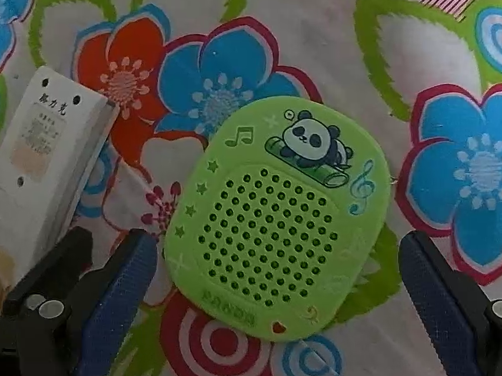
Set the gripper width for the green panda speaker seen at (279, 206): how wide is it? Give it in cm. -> My estimate is 7.4 centimetres.
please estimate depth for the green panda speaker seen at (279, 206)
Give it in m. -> Somewhere near 0.132 metres.
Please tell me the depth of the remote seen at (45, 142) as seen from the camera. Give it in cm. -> 13.2 centimetres.
